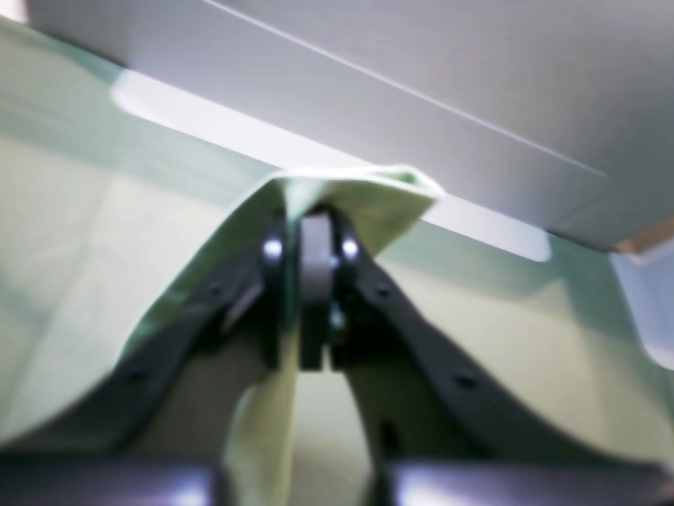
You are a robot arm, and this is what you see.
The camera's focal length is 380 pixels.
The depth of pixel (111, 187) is 319 millimetres.
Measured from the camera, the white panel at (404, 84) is 388 millimetres away.
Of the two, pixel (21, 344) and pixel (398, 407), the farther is pixel (21, 344).
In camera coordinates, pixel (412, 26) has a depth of 346 millimetres.
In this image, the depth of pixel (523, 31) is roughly 346 millimetres.
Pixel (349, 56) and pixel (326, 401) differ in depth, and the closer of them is pixel (326, 401).
